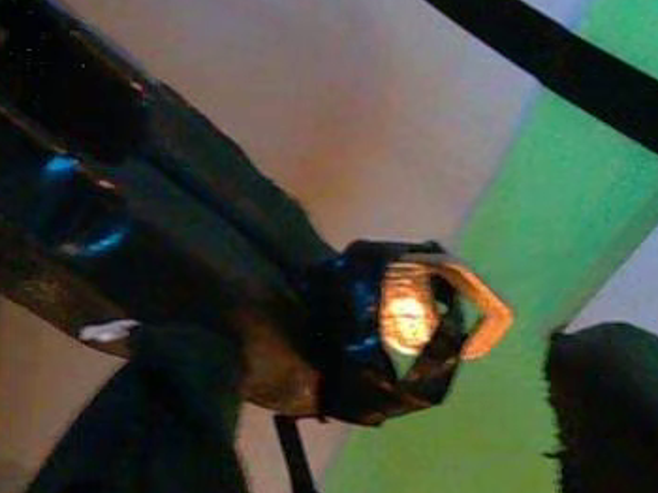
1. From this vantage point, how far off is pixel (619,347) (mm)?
Somewhere near 84 millimetres.
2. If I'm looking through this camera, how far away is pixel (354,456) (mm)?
Around 346 millimetres.
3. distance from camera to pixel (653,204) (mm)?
About 232 millimetres from the camera.
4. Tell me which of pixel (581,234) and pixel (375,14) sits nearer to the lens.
Should be pixel (581,234).
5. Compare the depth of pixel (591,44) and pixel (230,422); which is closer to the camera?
Pixel (230,422), it seems.
